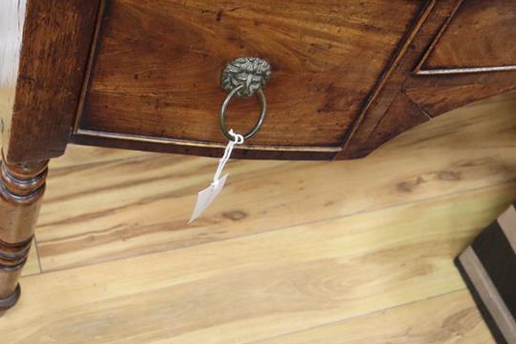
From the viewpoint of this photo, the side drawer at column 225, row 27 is 4.8 feet away.
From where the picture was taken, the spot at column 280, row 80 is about 5.1 feet away.
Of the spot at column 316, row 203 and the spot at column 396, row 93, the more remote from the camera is the spot at column 316, row 203.
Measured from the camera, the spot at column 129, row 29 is 4.8 feet away.
